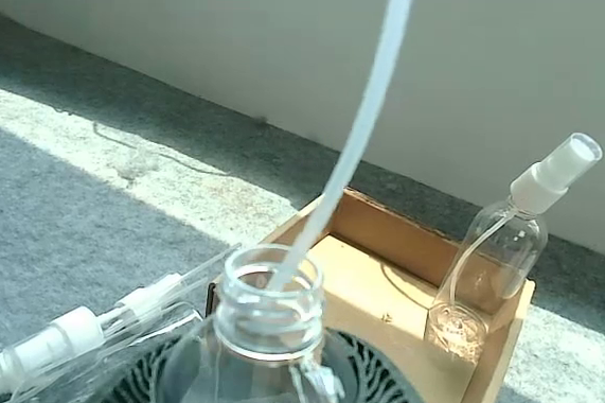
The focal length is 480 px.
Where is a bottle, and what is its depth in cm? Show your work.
Position in the image: (505, 239)
Endpoints: (475, 219), (537, 257)
Apparent span = sqrt((537 - 475)^2 + (257 - 219)^2) = 73 px
Actual span ≈ 4.0 cm
Distance from the camera = focal length * actual span / apparent span = 480 * 4.0 / 73 = 26.3 cm
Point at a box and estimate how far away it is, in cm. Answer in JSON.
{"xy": [386, 262], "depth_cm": 36.3}
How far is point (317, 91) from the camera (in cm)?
47.2
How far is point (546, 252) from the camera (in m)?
0.413
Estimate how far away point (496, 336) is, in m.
0.295
